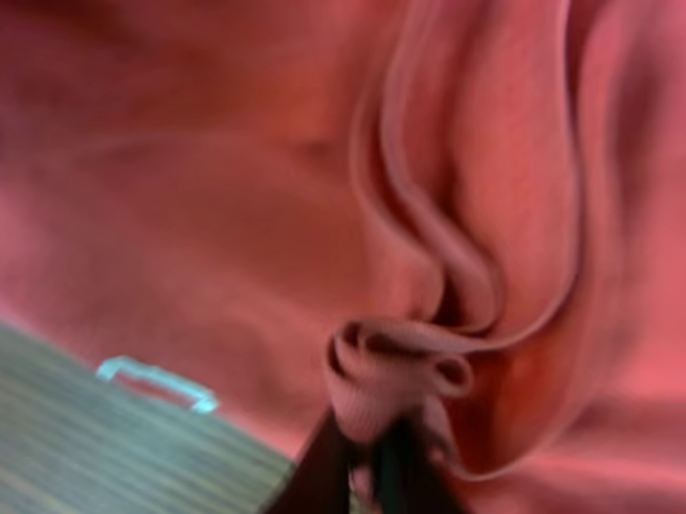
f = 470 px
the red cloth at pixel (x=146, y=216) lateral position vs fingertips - 2 in left
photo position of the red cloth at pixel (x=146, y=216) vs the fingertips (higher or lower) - higher
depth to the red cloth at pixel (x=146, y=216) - 5 in
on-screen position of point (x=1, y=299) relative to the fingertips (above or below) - above
